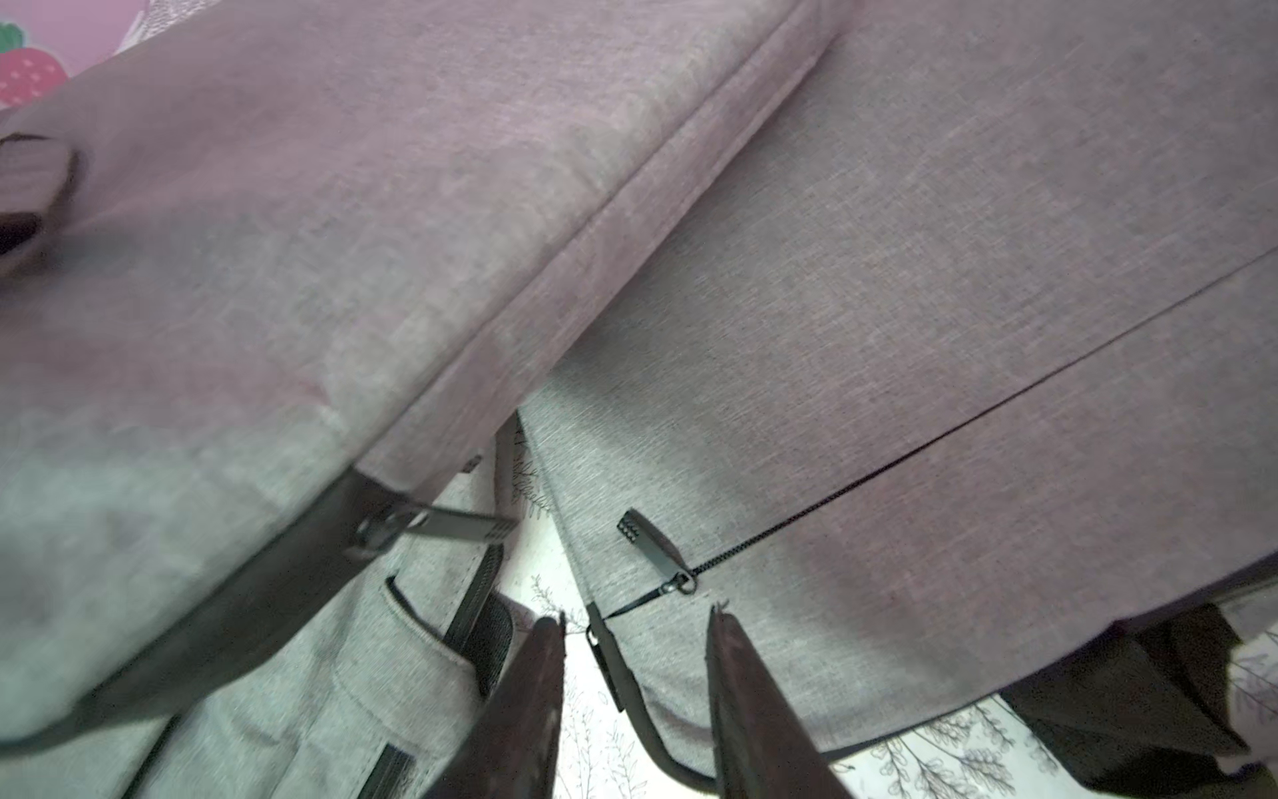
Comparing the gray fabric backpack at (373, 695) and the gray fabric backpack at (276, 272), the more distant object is the gray fabric backpack at (373, 695).
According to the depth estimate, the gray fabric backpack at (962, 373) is 14.7 centimetres from the camera.
